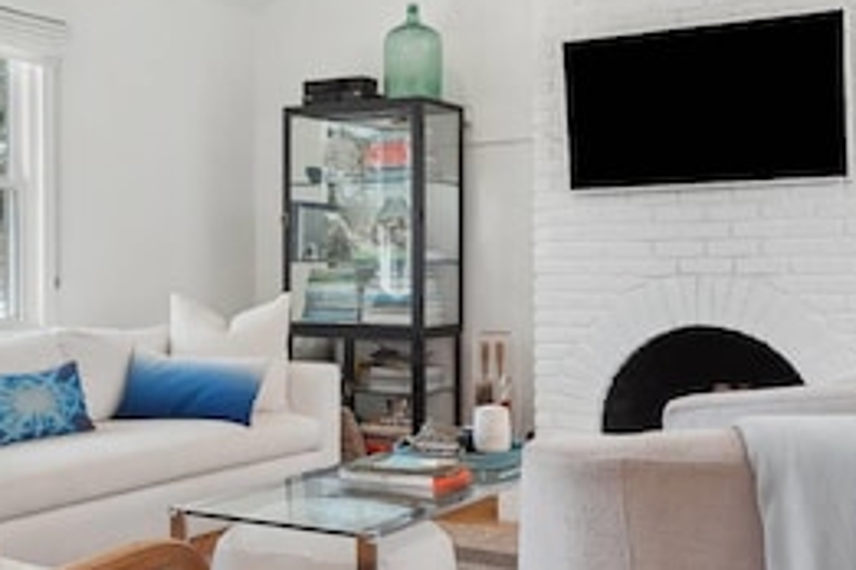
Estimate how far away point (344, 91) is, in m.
5.64
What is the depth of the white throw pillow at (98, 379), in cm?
459.8
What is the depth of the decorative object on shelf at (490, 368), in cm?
560.9
